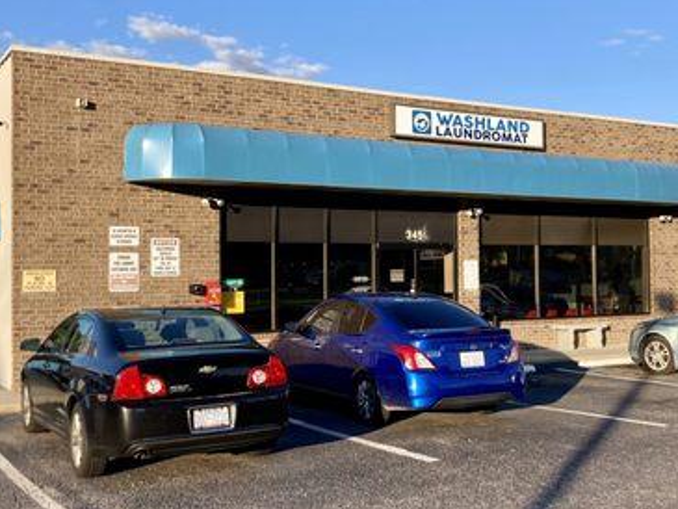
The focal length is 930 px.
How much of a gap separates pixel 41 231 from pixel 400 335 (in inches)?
256

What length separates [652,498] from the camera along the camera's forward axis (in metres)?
6.70

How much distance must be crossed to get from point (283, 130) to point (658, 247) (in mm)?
9514

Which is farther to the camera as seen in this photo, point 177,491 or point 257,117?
point 257,117

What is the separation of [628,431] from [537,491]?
2.81 meters

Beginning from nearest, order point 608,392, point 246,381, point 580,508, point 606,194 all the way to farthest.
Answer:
point 580,508
point 246,381
point 608,392
point 606,194

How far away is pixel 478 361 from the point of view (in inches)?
378

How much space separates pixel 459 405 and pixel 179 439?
3156mm

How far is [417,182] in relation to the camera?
52.6ft

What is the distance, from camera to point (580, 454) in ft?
27.4

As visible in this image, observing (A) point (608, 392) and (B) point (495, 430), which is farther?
(A) point (608, 392)

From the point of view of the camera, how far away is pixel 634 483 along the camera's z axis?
7.18 metres

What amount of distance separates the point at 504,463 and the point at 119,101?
894 centimetres

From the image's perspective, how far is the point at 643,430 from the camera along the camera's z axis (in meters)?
9.50

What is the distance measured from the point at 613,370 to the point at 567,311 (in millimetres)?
4086

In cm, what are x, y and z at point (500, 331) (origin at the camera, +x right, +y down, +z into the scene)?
(173, 83, 990)

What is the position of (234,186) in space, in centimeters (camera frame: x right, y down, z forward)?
(-168, -111, 1534)

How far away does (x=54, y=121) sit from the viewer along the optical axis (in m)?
13.9

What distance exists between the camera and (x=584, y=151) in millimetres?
19090

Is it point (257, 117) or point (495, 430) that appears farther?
point (257, 117)

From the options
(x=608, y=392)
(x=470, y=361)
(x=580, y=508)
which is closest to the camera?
(x=580, y=508)

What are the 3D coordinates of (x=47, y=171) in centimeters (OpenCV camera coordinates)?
(-420, -120, 1381)

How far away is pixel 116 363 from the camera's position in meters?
7.68
